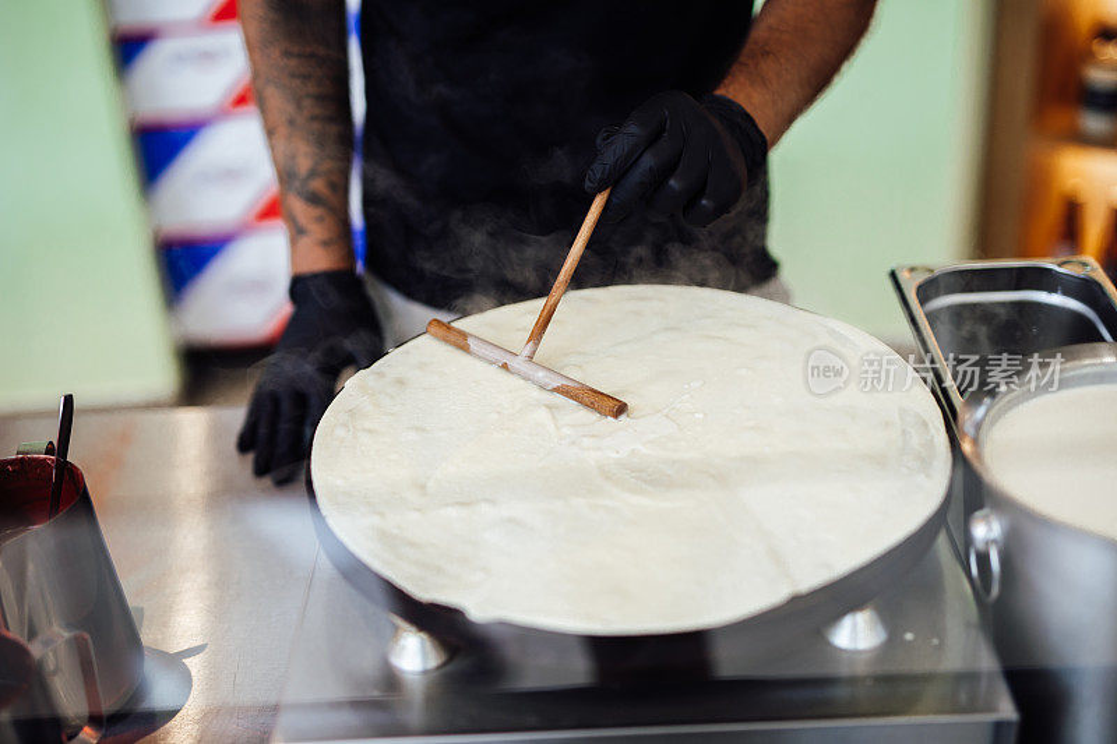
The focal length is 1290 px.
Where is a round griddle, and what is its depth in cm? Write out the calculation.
Position in the image: (747, 627)
Edges: (339, 571), (887, 588)
Size in the image = √((887 - 339)² + (588 - 571)²) = 548 px
Actual size ≈ 30.0 cm
Depth = focal length · actual size / size in the image = 1290 · 30.0 / 548 = 70.6 cm
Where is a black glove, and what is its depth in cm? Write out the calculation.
Position in the image: (309, 369)
Edges: (259, 475), (353, 274)
Size in the image = √((353 - 259)² + (475 - 274)²) = 222 px
Actual size ≈ 18.5 cm
Depth = focal length · actual size / size in the image = 1290 · 18.5 / 222 = 107.5 cm
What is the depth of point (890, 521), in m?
0.746
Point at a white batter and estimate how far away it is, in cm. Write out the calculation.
Position in the image: (630, 482)
Edges: (317, 482), (948, 454)
Size in the image = √((948 - 317)² + (482 - 454)²) = 632 px
Actual size ≈ 39.9 cm
Depth = focal length · actual size / size in the image = 1290 · 39.9 / 632 = 81.4 cm
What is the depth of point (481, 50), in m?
1.105
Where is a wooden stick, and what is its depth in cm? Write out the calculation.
Position in the image: (528, 369)
Edges: (427, 324), (623, 412)
Size in the image = √((623 - 427)² + (412 - 324)²) = 215 px
Actual size ≈ 15.2 cm
Depth = focal length · actual size / size in the image = 1290 · 15.2 / 215 = 91.2 cm
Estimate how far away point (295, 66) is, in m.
1.204
